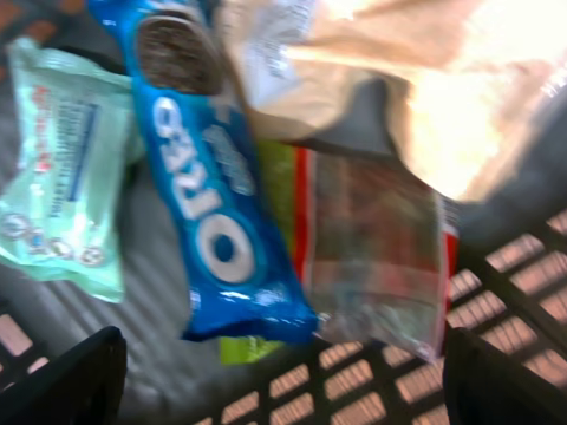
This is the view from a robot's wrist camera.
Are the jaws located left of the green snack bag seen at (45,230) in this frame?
No.
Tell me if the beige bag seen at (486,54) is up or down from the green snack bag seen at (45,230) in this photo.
Up.
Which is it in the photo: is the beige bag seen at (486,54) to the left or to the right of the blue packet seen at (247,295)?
Right.
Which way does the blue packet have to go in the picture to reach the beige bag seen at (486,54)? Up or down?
Up.
